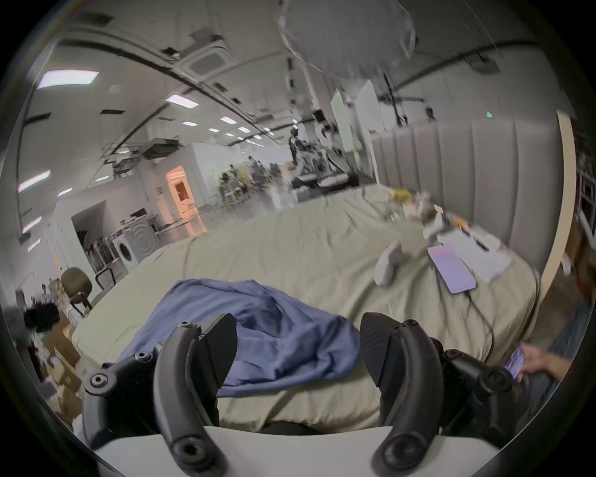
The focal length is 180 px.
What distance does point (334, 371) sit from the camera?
20.0cm

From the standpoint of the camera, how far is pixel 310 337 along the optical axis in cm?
23.9

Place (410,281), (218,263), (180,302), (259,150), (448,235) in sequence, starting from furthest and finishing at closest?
(259,150) > (218,263) > (180,302) > (448,235) > (410,281)

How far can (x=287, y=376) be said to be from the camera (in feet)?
0.694

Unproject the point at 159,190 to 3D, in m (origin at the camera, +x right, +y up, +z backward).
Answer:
(-6.099, 2.138, -6.011)

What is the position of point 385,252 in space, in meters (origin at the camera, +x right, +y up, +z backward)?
(0.214, -0.035, -0.400)

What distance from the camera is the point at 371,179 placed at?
342.3 cm

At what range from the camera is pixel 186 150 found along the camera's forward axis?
5744mm

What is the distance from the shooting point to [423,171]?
599 millimetres

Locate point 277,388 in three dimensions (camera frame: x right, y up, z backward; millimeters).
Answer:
(-31, -225, -200)

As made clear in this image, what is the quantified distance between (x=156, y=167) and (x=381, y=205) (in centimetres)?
880.3

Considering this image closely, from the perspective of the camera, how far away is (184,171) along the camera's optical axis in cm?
604.9

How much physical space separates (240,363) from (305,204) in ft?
3.217

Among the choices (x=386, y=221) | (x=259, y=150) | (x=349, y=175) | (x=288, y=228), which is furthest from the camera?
(x=259, y=150)

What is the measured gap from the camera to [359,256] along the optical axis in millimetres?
471

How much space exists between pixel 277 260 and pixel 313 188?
3.562 m

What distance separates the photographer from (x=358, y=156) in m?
3.858

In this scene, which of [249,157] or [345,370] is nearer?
[345,370]

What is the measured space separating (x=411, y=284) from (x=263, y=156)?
745.0cm

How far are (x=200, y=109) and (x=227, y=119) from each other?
51.87 inches

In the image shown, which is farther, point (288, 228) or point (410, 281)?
point (288, 228)

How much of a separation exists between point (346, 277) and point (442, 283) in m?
0.230

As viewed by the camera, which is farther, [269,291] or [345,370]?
[269,291]
